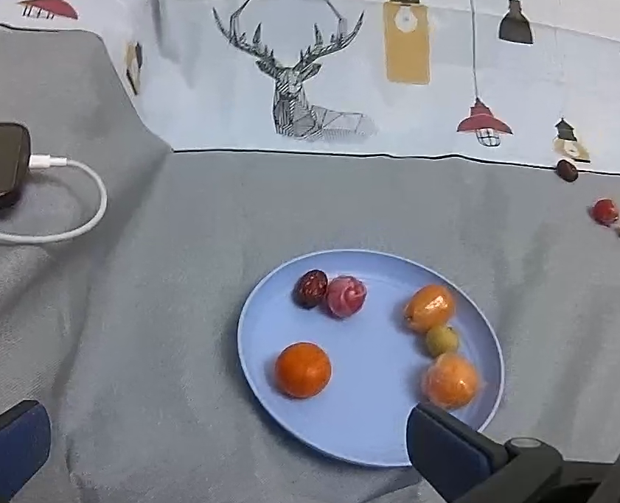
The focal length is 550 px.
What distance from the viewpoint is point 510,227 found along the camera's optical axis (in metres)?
0.569

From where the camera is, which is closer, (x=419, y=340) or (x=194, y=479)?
(x=194, y=479)

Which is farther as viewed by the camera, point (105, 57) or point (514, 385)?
point (105, 57)

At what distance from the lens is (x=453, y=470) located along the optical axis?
11.3cm

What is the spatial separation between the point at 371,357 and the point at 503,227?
0.803 ft

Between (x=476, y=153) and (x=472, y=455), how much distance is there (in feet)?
2.021

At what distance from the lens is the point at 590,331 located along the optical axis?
0.463m

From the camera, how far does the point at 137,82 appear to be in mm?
559

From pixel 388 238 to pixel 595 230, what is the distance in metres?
0.270

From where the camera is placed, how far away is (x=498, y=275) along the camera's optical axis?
0.509 m

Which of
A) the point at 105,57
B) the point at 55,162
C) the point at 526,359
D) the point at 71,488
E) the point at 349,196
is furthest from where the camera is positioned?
the point at 349,196

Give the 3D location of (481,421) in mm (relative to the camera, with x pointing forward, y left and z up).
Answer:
(361, -124, -117)

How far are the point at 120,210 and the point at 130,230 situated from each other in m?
0.037

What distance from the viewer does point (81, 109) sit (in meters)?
0.394

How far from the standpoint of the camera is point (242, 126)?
2.113 ft

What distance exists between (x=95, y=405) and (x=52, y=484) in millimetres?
95

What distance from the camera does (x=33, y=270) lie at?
0.268m

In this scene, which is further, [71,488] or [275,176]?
[275,176]

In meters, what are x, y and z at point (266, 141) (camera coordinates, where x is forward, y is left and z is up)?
(0.636, 0.050, 0.130)

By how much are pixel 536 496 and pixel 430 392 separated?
0.307 m

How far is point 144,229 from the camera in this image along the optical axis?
0.478 m

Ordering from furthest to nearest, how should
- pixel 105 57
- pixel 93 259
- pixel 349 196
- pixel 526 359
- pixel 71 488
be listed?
1. pixel 349 196
2. pixel 105 57
3. pixel 526 359
4. pixel 93 259
5. pixel 71 488

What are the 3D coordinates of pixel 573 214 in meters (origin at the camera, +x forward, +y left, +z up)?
(0.603, -0.317, 0.046)
